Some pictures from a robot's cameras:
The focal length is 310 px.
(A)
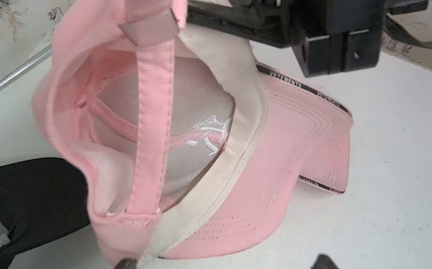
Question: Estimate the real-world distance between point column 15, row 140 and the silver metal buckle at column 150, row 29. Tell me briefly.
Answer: Looks like 47.3 cm.

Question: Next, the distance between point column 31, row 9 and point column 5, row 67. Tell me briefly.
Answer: Roughly 11.3 cm in a straight line.

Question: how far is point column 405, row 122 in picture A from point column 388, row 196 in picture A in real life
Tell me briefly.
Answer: approx 13.6 cm

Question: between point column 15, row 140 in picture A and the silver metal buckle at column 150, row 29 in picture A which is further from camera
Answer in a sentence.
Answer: It's point column 15, row 140 in picture A.

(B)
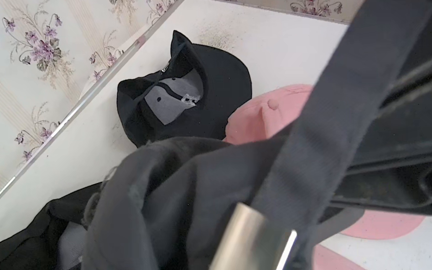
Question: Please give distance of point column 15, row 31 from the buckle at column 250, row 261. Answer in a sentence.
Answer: It's about 60.1 cm.

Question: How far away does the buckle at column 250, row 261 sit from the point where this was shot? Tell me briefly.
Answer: 7.7 cm.

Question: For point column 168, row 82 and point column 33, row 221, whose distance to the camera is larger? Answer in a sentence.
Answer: That would be point column 168, row 82.

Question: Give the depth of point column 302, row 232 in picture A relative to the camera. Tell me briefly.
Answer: Looks like 40.2 cm.

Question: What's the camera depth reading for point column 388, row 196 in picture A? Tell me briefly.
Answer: Looks like 42.3 cm.

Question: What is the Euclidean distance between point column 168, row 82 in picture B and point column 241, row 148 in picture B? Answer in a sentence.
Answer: The distance is about 51.9 cm.

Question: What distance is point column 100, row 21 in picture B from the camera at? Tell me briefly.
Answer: Roughly 65.8 cm from the viewpoint.

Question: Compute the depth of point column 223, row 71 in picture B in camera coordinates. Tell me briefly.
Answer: Approximately 55.8 cm.

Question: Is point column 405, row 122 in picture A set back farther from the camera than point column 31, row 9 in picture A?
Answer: No

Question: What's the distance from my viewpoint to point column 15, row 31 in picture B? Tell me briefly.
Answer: Estimated at 50.3 cm.

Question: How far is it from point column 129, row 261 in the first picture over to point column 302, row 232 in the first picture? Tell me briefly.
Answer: Estimated: 34.3 cm.

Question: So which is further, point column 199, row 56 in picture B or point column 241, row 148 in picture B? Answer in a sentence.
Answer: Point column 199, row 56 in picture B sits farther back.

